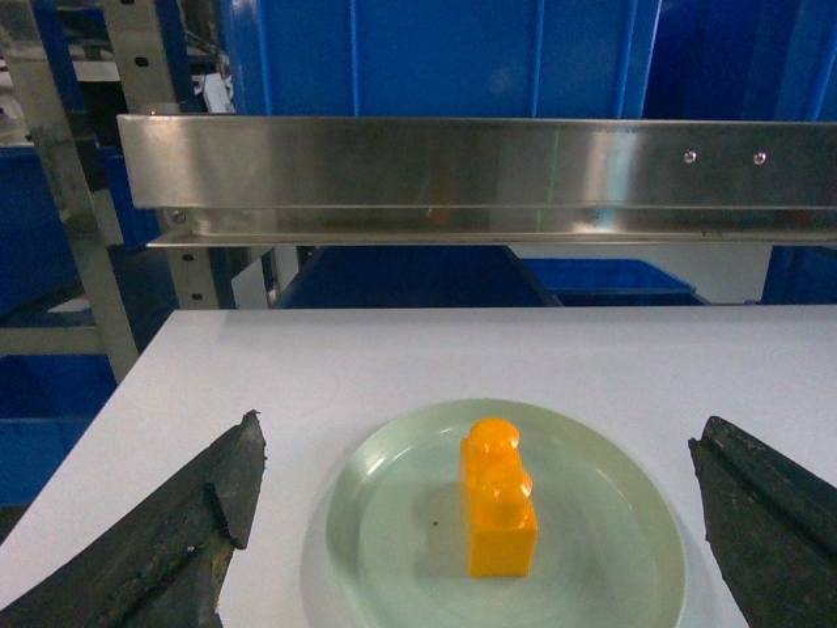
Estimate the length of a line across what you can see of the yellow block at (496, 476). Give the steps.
True size ≈ 7.8 cm
Endpoints: (491, 417), (505, 576)
Size in pixels = √((505 − 491)² + (576 − 417)²) = 160 px
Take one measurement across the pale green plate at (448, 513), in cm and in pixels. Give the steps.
True size ≈ 18.1 cm
Endpoints: (327, 513), (668, 513)
Size in pixels = 668 − 327 = 341 px
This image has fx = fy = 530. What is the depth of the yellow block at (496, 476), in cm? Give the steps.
Distance from the camera = focal length × true size / size in pixels = 530 × 7.8 / 160 = 25.8 cm
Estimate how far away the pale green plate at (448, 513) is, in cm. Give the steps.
Distance from the camera = focal length × true size / size in pixels = 530 × 18.1 / 341 = 28.1 cm
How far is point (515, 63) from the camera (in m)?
0.393
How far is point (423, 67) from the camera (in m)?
0.392
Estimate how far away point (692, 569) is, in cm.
27.4
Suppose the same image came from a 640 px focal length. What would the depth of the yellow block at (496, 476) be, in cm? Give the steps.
Distance from the camera = focal length × true size / size in pixels = 640 × 7.8 / 160 = 31.2 cm
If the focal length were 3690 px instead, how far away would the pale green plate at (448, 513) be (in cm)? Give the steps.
Distance from the camera = focal length × true size / size in pixels = 3690 × 18.1 / 341 = 195.9 cm
